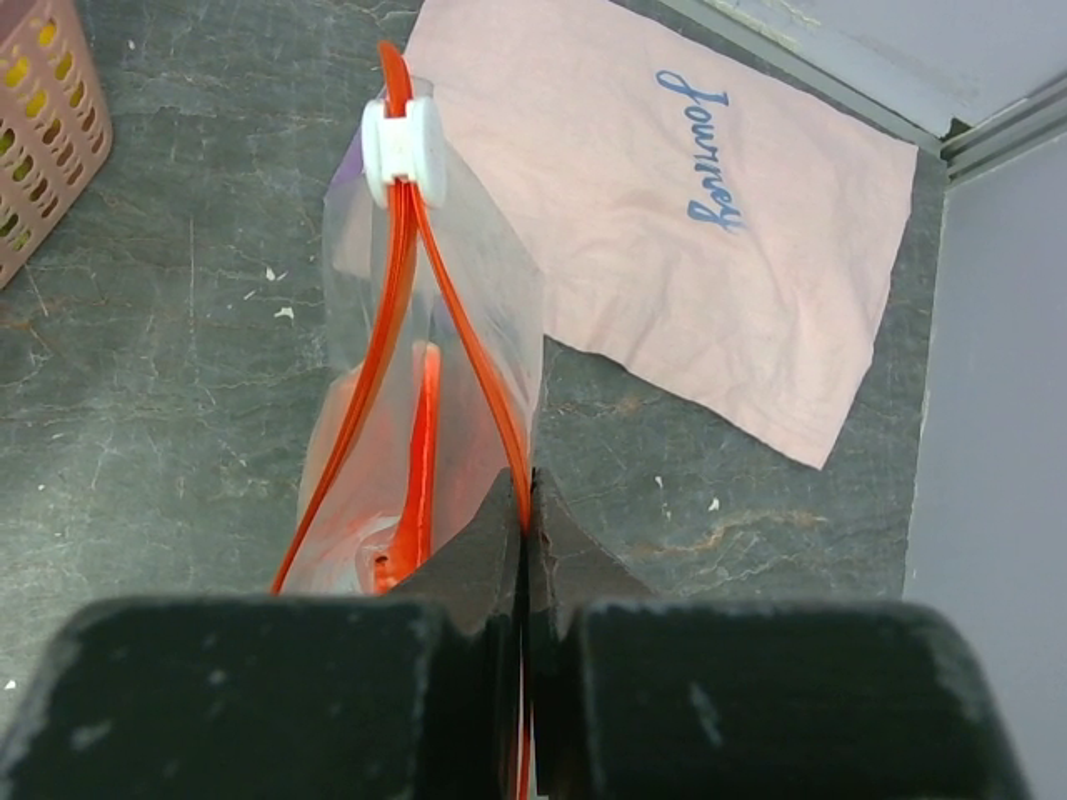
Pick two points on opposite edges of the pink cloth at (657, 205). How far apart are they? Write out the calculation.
Actual size ≈ 37.7 cm
Opposite edges: (435, 96), (881, 316)
Apparent size = √((881 - 435)² + (316 - 96)²) = 497 px
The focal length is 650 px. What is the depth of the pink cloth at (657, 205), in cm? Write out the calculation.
Distance from the camera = focal length · actual size / apparent size = 650 · 37.7 / 497 = 49.3 cm
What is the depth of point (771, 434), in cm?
48.2
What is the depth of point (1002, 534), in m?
0.48
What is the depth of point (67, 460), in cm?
33.9
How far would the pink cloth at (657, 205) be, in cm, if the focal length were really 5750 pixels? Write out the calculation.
Distance from the camera = focal length · actual size / apparent size = 5750 · 37.7 / 497 = 436.2 cm
